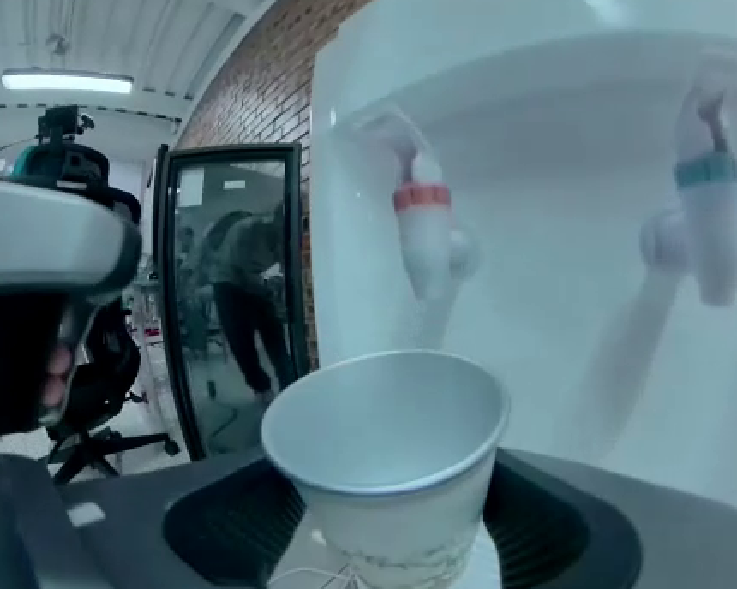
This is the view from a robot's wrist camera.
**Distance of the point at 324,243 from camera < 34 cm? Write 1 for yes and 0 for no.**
1

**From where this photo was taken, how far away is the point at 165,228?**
I'd say 57.7 cm.

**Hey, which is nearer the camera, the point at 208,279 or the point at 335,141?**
The nearer one is the point at 335,141.

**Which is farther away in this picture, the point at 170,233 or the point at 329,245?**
The point at 170,233 is further away.

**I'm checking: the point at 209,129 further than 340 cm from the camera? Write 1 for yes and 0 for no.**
0

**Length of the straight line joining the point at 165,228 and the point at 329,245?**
roughly 65.8 cm

